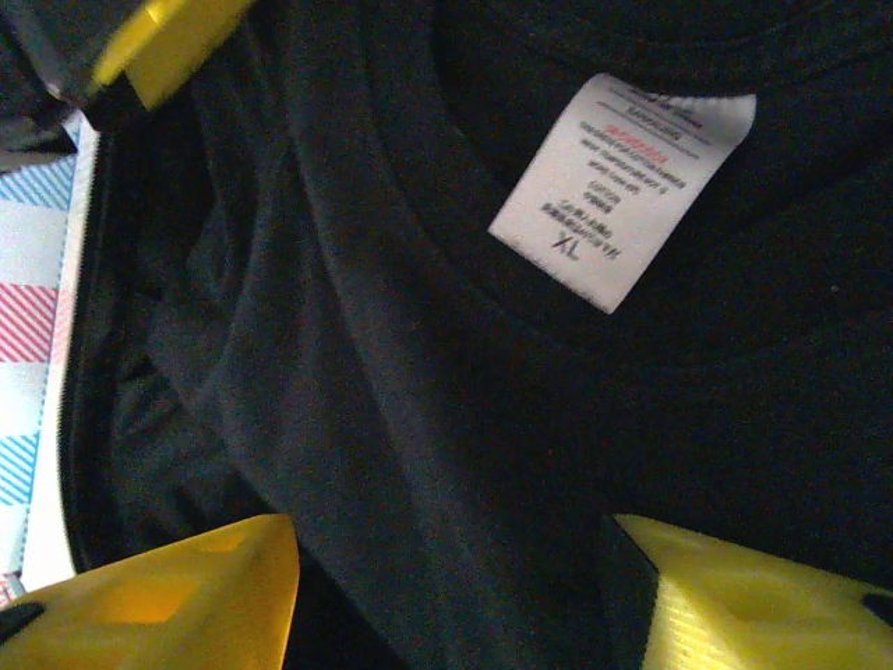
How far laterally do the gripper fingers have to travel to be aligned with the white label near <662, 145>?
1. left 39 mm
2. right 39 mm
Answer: 2.
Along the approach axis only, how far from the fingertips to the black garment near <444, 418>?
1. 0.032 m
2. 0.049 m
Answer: 1.
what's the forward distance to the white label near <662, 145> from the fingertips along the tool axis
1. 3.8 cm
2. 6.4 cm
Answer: 1.
